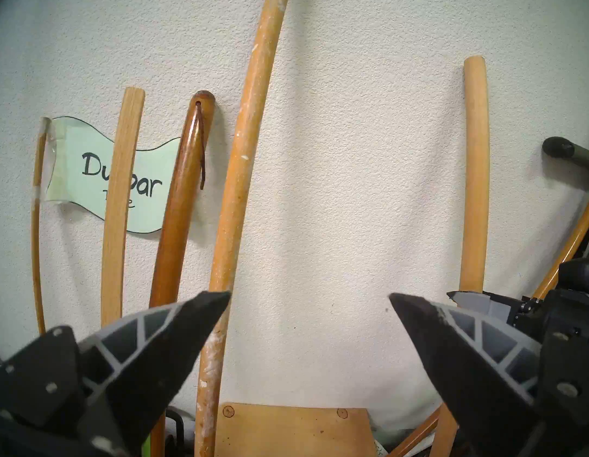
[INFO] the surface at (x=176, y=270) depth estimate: 0.302 meters
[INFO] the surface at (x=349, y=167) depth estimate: 0.382 meters
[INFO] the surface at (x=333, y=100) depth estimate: 0.346 meters
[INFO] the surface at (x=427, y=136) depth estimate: 0.368 meters
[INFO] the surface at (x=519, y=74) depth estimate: 0.330 meters
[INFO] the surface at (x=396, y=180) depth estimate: 0.393 meters
